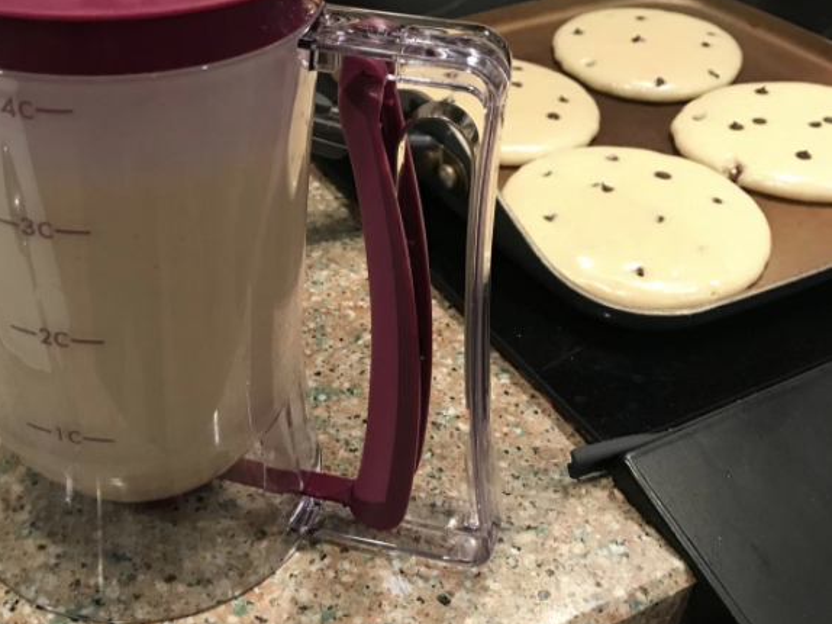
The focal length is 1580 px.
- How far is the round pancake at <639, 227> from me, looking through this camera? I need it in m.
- approx. 0.719 m
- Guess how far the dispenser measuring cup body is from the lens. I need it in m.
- approx. 0.515 m
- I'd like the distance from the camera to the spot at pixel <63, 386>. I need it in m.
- approx. 0.533 m
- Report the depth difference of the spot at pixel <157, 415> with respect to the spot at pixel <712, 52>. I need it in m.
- approx. -0.351 m
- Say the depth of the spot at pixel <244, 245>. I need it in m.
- approx. 0.530 m
